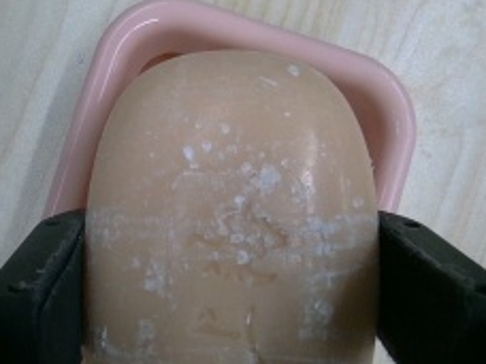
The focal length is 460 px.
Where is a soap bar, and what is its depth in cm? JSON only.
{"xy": [231, 220], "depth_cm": 7.7}
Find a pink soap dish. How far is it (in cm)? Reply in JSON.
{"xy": [167, 26], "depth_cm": 12.0}
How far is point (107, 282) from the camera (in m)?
0.081
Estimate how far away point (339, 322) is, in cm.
7.9
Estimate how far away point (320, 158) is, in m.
0.079
